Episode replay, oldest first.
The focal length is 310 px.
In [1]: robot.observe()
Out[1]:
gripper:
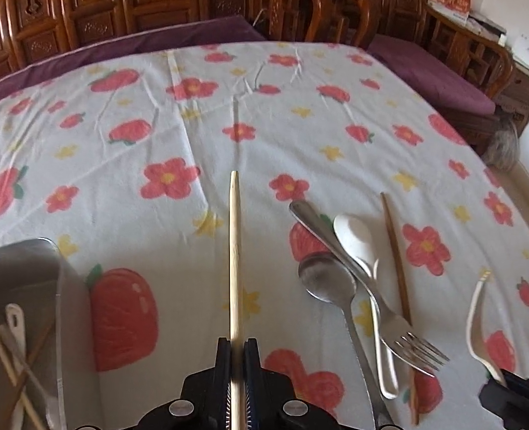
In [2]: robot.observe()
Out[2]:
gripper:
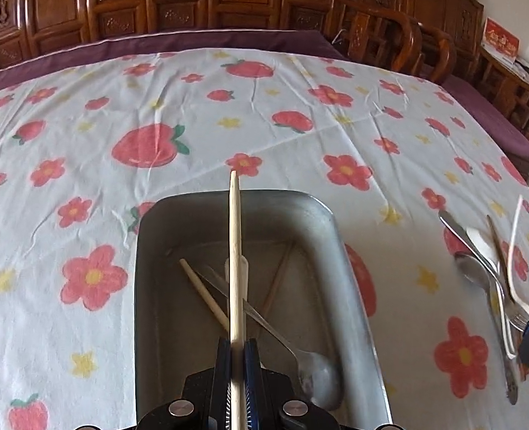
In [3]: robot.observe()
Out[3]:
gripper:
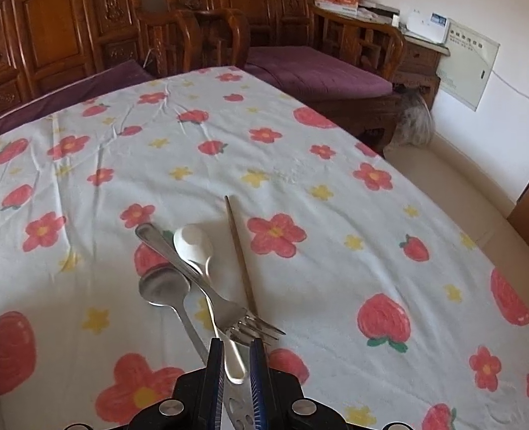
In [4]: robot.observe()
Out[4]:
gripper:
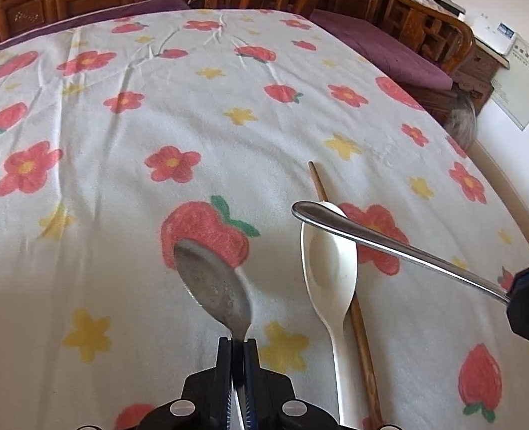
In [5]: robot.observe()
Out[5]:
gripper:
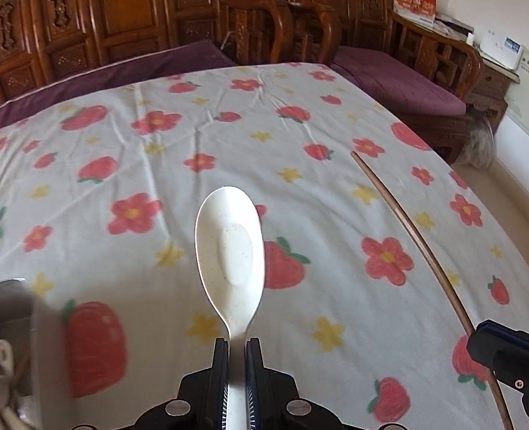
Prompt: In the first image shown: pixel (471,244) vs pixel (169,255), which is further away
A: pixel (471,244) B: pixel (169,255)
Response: A: pixel (471,244)

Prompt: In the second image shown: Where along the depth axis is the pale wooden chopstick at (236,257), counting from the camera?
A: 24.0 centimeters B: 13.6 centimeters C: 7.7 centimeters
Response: B: 13.6 centimeters

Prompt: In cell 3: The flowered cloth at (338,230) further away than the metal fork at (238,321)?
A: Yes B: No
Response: A: Yes

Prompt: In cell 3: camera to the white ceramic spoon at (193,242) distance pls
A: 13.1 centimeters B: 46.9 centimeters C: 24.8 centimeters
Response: C: 24.8 centimeters

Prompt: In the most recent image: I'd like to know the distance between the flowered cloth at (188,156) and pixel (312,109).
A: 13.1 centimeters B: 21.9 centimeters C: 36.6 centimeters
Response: B: 21.9 centimeters

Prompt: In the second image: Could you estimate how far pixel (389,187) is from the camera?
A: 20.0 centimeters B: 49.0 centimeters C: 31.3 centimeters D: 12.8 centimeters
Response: C: 31.3 centimeters

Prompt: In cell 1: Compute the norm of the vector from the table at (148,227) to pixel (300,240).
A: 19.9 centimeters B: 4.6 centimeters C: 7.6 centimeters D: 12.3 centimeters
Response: D: 12.3 centimeters

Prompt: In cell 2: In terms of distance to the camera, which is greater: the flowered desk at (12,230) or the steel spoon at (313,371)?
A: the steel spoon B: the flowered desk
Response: B: the flowered desk

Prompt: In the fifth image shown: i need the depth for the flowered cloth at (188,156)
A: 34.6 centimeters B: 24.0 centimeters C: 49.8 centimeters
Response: A: 34.6 centimeters

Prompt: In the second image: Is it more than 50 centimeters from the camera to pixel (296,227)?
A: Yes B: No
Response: B: No

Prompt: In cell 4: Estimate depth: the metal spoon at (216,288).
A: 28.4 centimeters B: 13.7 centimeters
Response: B: 13.7 centimeters

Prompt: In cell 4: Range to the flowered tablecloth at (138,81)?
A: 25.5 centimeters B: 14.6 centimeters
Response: A: 25.5 centimeters

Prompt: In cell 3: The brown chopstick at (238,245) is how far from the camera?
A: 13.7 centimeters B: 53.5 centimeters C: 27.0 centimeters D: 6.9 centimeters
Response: C: 27.0 centimeters

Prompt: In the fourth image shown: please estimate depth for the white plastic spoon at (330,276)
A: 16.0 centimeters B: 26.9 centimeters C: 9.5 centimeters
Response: A: 16.0 centimeters

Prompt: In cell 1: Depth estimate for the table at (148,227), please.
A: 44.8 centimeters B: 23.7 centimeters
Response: B: 23.7 centimeters

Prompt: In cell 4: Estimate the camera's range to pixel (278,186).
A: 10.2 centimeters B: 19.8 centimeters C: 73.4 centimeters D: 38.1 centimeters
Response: B: 19.8 centimeters

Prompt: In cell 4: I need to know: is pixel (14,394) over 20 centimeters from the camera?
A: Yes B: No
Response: B: No

